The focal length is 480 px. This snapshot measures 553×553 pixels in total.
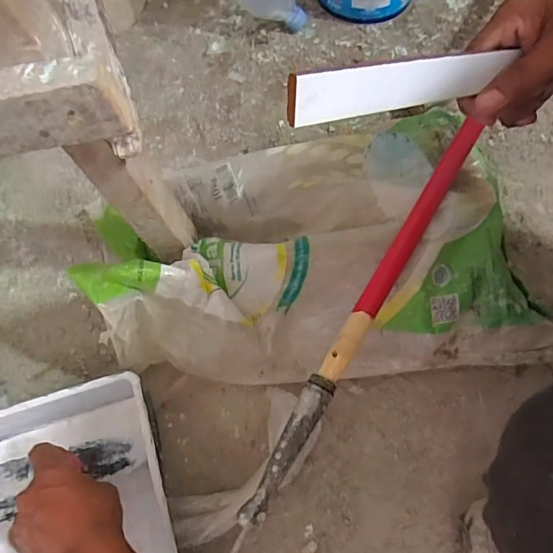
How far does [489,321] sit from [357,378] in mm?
157

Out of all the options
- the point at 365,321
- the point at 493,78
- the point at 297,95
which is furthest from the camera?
the point at 365,321

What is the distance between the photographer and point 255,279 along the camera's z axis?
52.7 centimetres

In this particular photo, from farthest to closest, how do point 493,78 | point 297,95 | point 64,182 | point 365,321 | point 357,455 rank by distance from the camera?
point 64,182
point 357,455
point 365,321
point 493,78
point 297,95

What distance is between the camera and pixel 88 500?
15.49 inches

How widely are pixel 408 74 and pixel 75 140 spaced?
0.255 metres

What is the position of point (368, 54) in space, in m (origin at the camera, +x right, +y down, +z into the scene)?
(0.149, -0.361, 0.794)

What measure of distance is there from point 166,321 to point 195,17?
0.609 m

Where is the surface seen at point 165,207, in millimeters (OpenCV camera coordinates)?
(-125, -77, 550)

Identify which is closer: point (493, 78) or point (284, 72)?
point (493, 78)

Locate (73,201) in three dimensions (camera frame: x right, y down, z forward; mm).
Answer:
(-285, -105, 686)

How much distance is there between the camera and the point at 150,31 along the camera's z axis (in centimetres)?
84.7

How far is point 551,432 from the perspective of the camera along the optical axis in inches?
6.19

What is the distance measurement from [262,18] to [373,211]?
0.468 meters

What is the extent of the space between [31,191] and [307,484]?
1.832 ft

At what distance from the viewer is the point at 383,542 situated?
0.473 m

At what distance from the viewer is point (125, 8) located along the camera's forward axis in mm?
845

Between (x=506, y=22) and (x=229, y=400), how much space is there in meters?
0.441

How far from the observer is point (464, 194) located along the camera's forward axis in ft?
1.766

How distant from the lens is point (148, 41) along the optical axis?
83.4 centimetres

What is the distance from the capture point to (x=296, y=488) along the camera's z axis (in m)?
0.502

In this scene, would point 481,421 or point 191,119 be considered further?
point 191,119

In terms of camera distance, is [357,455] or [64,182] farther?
[64,182]
